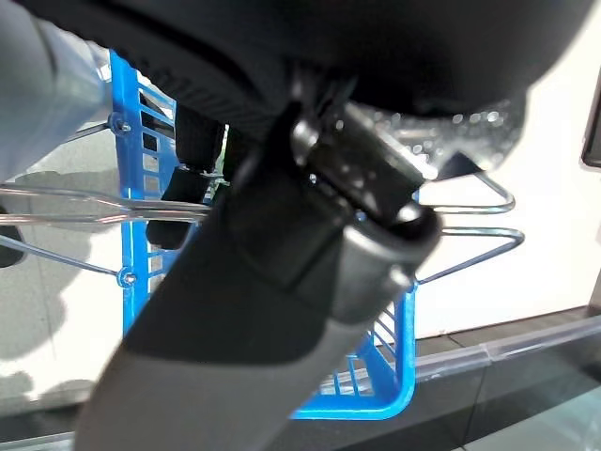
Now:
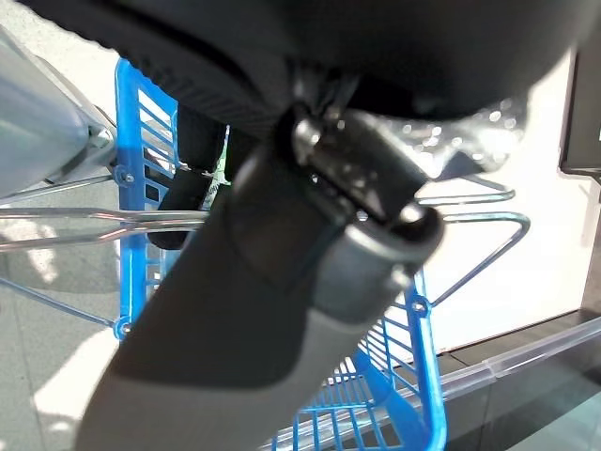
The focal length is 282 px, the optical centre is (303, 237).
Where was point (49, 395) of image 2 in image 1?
[66, 336]
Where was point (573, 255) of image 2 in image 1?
[586, 249]
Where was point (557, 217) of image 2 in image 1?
[574, 209]
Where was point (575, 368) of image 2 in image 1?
[574, 362]
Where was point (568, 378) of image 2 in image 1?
[566, 370]
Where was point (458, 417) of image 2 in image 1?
[450, 394]
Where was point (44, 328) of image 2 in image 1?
[64, 275]
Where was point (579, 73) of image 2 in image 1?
out of view
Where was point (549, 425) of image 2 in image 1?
[542, 414]
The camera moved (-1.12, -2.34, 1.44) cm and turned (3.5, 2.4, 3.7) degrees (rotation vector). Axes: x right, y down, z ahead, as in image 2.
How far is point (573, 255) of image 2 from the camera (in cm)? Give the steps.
In image 1: (586, 249)
Lens distortion: small
Corrected for the turn = (586, 249) rotated by (-3.5, -2.4, -3.7) degrees = (565, 248)
Parallax in x = 565 - 573 = -8 px, too small to triangulate
Depth ≈ 104.7 cm
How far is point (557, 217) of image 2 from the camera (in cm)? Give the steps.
In image 1: (574, 209)
Lens distortion: small
Corrected for the turn = (574, 209) rotated by (-3.5, -2.4, -3.7) degrees = (549, 211)
Parallax in x = 549 - 557 = -8 px, too small to triangulate
Depth ≈ 95.6 cm
